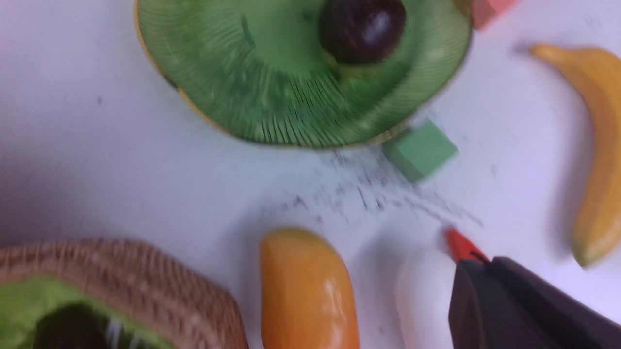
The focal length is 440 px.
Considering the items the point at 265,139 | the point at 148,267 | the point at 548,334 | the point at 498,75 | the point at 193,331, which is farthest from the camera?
the point at 498,75

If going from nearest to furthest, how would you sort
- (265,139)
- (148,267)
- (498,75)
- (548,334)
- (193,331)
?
(548,334)
(193,331)
(148,267)
(265,139)
(498,75)

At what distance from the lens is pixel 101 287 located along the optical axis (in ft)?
0.67

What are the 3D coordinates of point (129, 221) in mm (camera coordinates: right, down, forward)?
(-140, 32, 336)

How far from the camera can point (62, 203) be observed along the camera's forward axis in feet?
1.10

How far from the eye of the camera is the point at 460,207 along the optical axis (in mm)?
355

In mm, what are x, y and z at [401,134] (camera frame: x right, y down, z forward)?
(68, -34, 335)

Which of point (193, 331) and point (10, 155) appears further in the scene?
point (10, 155)

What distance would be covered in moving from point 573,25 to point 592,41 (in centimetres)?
2.1

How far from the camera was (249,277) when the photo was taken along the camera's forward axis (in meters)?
0.34

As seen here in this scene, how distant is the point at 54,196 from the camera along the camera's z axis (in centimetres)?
33.5

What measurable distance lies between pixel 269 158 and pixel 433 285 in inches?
6.11

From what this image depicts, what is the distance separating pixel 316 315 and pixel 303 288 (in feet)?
0.06

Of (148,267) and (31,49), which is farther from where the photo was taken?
(31,49)

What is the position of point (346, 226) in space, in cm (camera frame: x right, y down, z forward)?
(2.7, 3.7, 34.7)

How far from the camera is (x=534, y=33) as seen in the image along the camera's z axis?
379 millimetres

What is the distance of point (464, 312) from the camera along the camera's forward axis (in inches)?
4.03

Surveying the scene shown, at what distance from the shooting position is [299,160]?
0.35 meters

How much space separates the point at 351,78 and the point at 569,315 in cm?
28.9

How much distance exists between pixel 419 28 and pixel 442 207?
0.15m

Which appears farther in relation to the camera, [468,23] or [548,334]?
[468,23]

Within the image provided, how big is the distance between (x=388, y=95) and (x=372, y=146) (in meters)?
0.04

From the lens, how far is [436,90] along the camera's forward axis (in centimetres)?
33.1
